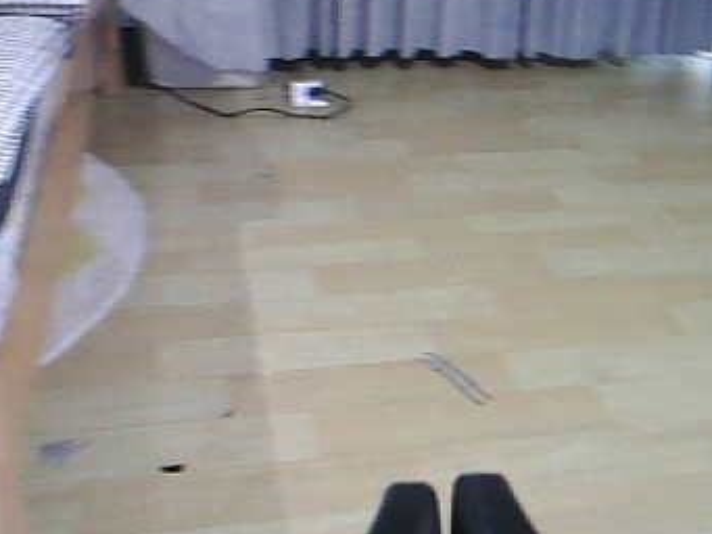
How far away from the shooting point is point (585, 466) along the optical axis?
157.6cm

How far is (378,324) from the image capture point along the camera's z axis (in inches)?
76.42

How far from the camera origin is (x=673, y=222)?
236.2 centimetres

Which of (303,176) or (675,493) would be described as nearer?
(675,493)

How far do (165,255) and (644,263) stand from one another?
1003 millimetres

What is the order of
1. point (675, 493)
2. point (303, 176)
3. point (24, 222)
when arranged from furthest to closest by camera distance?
1. point (303, 176)
2. point (675, 493)
3. point (24, 222)

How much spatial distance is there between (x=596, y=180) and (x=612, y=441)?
107.5 centimetres

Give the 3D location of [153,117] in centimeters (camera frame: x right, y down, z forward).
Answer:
(-54.3, -40.2, 287.0)

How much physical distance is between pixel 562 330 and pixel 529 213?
0.517 metres

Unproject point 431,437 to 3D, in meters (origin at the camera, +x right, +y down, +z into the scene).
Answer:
(0.120, 0.272, 1.638)

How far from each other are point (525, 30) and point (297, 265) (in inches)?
60.28

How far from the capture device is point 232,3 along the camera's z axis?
298.0 cm

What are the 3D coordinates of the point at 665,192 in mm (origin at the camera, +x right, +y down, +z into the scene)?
(761, -183, 2509)

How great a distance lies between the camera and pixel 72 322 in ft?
6.280

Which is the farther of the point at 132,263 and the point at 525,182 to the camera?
the point at 525,182

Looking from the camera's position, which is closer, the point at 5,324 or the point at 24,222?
the point at 5,324

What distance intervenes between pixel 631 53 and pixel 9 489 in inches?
109.84

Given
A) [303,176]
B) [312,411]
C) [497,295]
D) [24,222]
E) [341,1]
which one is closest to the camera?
[24,222]

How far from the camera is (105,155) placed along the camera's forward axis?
8.636 ft

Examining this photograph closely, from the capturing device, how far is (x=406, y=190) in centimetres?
247.9

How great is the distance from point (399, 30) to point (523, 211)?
3.612 ft

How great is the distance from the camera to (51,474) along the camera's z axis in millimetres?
1547

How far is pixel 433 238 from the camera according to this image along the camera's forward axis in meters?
2.262
